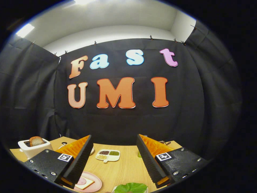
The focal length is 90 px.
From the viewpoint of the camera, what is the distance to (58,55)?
3.622 ft

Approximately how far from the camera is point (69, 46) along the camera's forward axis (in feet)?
3.72

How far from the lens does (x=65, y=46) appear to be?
114.5 cm

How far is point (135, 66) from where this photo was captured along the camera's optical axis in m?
0.87

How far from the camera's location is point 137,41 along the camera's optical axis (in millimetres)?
949

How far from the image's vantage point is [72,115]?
84.5cm

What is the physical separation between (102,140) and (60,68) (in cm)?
130.3

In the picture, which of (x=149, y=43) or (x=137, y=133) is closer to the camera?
(x=137, y=133)

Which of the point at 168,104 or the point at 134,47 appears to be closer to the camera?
the point at 168,104

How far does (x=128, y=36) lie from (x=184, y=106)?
135.9cm

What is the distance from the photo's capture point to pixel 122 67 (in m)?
0.88

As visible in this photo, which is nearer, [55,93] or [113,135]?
[113,135]

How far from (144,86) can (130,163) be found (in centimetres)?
72.2

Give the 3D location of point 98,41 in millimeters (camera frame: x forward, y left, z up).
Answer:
(1101, 436, 1033)

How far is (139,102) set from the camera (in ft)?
2.60

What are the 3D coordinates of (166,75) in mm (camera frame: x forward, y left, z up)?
(826, -392, 247)

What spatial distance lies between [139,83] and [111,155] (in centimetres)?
72.5
